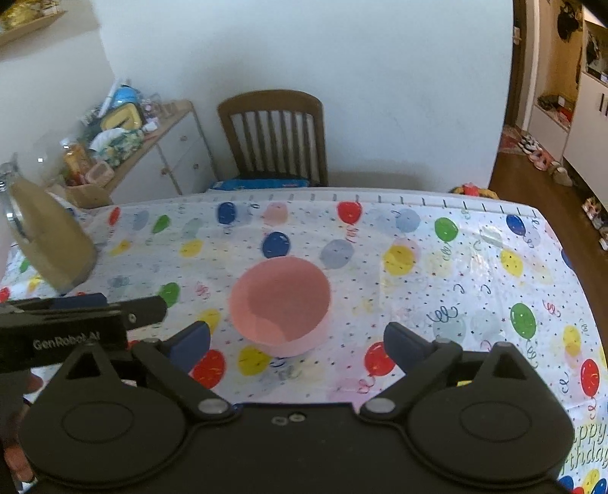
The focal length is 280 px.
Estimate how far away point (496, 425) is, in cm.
4.1
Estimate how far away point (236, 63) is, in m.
0.872
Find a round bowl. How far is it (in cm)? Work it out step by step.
Location: (279, 302)
Endpoints: (229, 306), (329, 306)
Apparent size = 329 - 229 = 100 px
Real size: about 11.1 cm
Distance from the camera = focal length * real size / apparent size = 280 * 11.1 / 100 = 31.1 cm
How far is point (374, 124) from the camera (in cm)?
100.6
